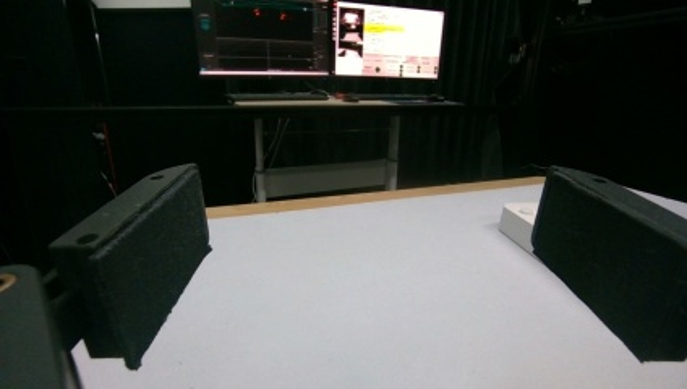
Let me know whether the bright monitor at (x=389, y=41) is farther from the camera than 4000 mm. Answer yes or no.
no
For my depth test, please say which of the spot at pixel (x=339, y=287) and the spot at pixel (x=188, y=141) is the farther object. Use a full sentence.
For the spot at pixel (x=339, y=287) versus the spot at pixel (x=188, y=141), the deeper object is the spot at pixel (x=188, y=141).
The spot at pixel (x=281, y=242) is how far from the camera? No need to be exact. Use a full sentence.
The z-distance from the camera to the spot at pixel (x=281, y=242) is 392 mm.
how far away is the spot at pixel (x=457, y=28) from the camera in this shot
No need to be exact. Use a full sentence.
The z-distance from the camera to the spot at pixel (x=457, y=28) is 2230 mm.
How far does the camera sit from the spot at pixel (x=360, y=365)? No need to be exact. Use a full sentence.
The distance from the camera to the spot at pixel (x=360, y=365) is 222 mm.
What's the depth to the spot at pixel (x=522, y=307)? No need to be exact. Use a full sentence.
The estimated depth of the spot at pixel (x=522, y=307) from the camera is 282 mm.
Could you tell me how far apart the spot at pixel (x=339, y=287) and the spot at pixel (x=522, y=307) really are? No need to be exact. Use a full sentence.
Going straight from the spot at pixel (x=339, y=287) to the spot at pixel (x=522, y=307) covers 150 mm.
